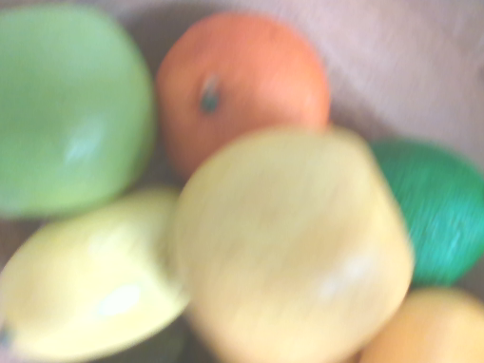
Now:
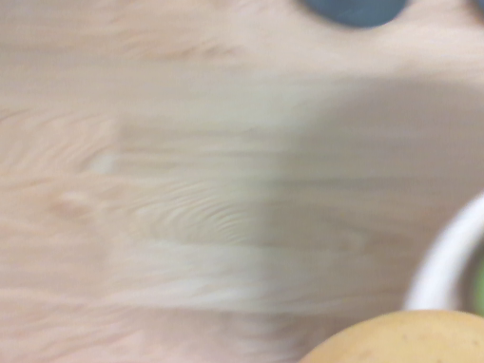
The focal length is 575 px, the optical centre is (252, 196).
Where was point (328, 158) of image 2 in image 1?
out of view
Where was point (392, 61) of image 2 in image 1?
out of view
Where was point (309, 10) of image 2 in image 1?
out of view
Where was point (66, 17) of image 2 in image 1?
out of view
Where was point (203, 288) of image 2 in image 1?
out of view
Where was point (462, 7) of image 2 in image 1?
out of view
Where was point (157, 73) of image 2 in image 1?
out of view
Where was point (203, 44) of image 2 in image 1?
out of view
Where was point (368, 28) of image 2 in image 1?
out of view
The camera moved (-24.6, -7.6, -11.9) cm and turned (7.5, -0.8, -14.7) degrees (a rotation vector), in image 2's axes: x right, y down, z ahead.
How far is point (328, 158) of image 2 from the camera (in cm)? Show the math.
Match in image 1: out of view, so can't triangulate
Depth by eye ≈ 45.2 cm
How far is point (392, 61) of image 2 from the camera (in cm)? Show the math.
Match in image 1: out of view, so can't triangulate
Depth by eye ≈ 46.6 cm
